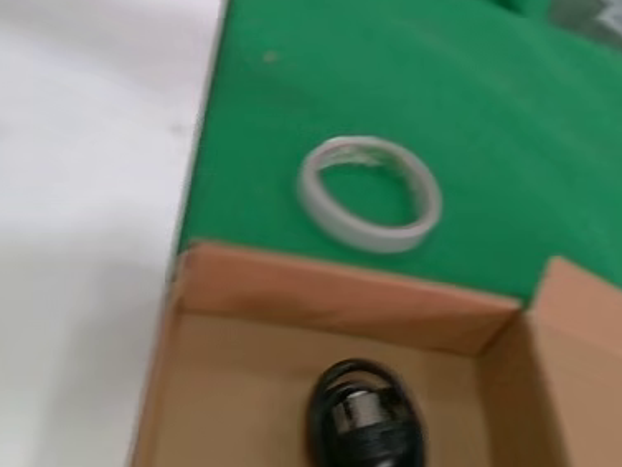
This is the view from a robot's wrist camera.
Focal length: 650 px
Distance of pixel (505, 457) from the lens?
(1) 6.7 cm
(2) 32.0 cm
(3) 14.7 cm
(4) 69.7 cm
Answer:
(2)
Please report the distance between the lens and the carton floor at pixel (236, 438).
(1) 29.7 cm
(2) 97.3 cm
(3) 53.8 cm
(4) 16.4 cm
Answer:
(1)
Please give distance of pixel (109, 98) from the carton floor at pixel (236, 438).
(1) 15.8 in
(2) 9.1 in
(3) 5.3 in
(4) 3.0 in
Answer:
(2)
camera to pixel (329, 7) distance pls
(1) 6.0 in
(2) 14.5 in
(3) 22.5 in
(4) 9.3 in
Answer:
(3)
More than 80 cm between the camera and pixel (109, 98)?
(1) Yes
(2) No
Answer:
(2)
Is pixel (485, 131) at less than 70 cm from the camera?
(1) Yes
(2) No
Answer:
(1)
